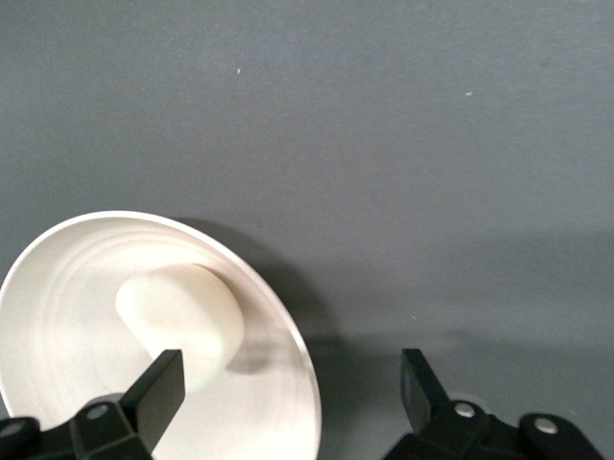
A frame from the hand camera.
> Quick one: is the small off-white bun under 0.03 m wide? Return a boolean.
false
